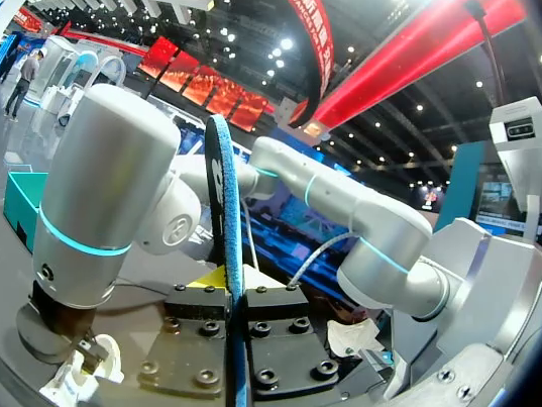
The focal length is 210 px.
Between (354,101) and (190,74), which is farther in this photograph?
(190,74)

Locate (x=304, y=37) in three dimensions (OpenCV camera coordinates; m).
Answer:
(0.841, -3.517, 3.559)

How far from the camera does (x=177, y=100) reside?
223.66 inches

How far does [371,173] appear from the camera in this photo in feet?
24.325

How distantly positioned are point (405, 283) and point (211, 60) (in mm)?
7396

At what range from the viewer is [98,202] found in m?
0.105

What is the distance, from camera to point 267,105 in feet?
21.226

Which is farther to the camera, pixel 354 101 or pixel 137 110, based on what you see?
pixel 354 101

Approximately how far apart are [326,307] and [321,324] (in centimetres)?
61.7

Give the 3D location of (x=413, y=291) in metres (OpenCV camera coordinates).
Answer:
(0.269, 0.166, 0.309)

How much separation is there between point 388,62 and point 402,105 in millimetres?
1815

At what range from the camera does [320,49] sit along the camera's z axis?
146.87 inches

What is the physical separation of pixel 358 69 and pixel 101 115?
5663 mm

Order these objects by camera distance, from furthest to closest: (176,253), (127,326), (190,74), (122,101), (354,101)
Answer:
(190,74), (354,101), (176,253), (127,326), (122,101)

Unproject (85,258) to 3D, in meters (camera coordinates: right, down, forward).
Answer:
(-0.133, 0.044, 0.108)

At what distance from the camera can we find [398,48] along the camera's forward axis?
2808 millimetres

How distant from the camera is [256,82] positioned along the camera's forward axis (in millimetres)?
6005

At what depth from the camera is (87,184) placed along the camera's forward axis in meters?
0.097

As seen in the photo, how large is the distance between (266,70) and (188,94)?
2.577 metres

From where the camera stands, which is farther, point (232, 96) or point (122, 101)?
point (232, 96)

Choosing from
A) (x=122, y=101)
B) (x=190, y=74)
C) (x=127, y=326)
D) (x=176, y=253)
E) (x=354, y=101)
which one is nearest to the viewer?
(x=122, y=101)

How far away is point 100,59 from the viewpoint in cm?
348.4

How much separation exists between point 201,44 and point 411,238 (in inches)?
286.46
